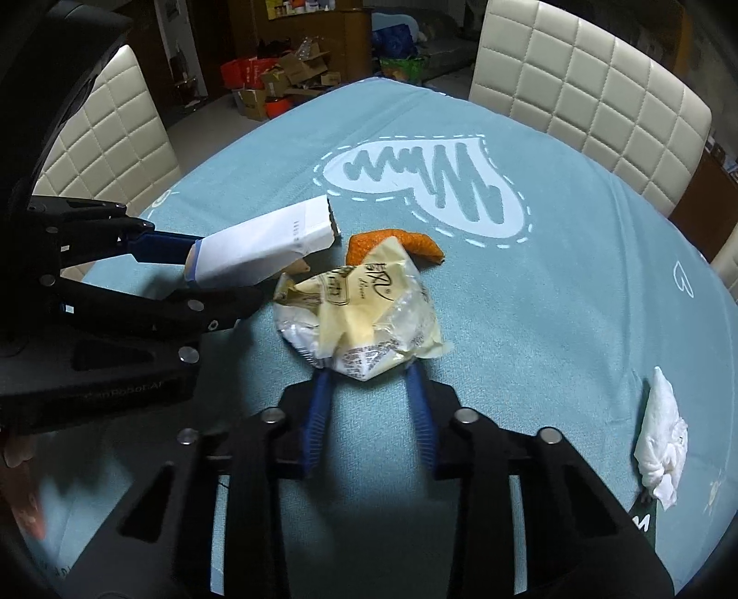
(1) Estimate the distance that separates the orange scrap at (419, 244) and the yellow wrapper at (360, 321).
Solution: Straight line: 58 mm.
(2) How far away does the orange scrap at (419, 244) sit from the point where this was shot?
Solution: I'd say 141 mm.
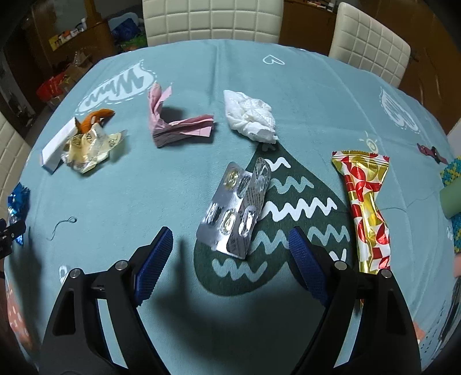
(3) Estimate the distance that separates the silver blister pack at (226, 223) and the red-and-gold wrapper at (364, 171).
Solution: Straight line: 147 mm.
(4) How far away does the red-and-gold wrapper at (364, 171) sit from the point where this was shot?
Solution: I'd say 145 mm.
